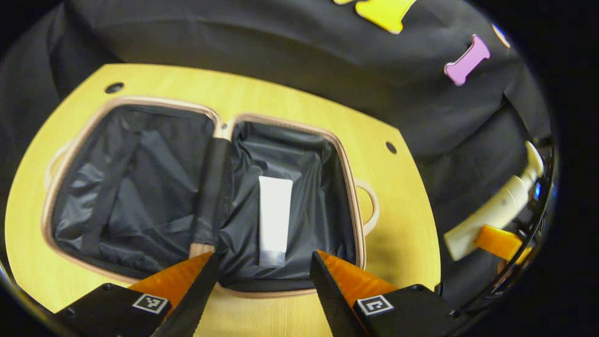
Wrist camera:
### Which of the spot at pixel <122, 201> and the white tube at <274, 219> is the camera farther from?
white tube at <274, 219>

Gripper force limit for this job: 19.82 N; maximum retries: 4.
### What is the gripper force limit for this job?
The gripper force limit is 19.82 N.

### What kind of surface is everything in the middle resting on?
A light wooden tabletop

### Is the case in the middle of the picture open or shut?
It is lying open.

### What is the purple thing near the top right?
A small bone-shaped object

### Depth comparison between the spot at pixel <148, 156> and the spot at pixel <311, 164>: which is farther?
spot at pixel <311, 164>

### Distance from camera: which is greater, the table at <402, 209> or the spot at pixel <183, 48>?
table at <402, 209>

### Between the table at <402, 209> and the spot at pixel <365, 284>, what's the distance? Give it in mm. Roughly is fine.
441

